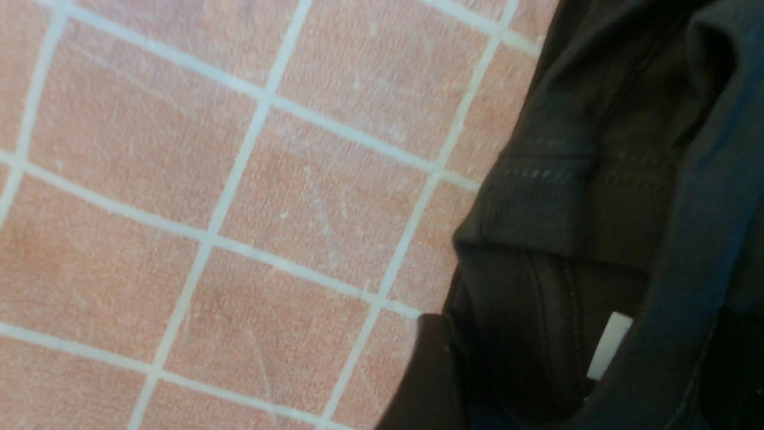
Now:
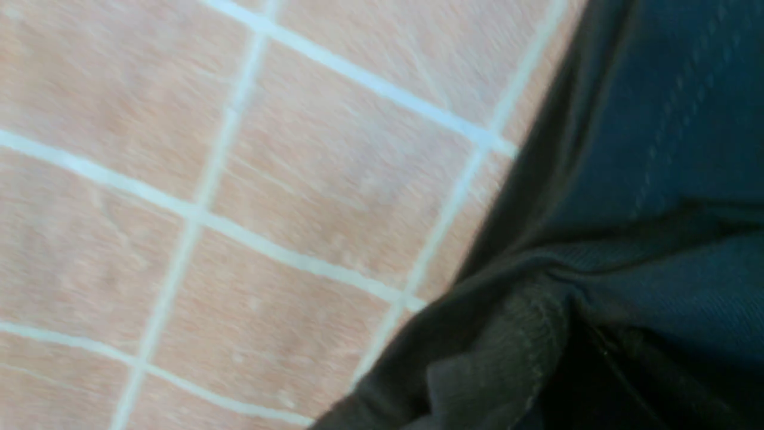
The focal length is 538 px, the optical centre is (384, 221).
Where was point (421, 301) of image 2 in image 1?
[514, 33]
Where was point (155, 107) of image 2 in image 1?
out of view
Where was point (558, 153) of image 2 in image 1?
out of view
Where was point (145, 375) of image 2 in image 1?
[270, 108]
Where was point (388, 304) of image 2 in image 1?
[487, 37]
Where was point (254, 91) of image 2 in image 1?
out of view
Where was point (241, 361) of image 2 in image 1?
[359, 93]
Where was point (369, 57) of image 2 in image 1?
out of view
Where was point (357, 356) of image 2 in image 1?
[459, 90]
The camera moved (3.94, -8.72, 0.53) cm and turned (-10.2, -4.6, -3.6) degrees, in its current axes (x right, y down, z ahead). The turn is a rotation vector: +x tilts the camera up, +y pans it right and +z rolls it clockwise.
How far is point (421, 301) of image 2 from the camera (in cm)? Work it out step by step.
Same point in image 1: (514, 33)
Lens distortion: small
Corrected for the turn = (514, 33) rotated by (10.2, 4.6, 3.6) degrees = (590, -78)
Shift in y = -78 - 301 = -379 px
Pixels from centre = -78 - 221 = -299 px
Depth = (focal length * move down - pixels from centre * move ahead) / shift = (538 * (-8.72) - (-299) * 0.53) / (-379) = (-4691.36 - (-158.47)) / (-379) = -4532.89 / (-379) = 12.0 cm
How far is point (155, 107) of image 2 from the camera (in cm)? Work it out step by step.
Same point in image 1: out of view, so can't triangulate
Depth ≈ 10.1 cm
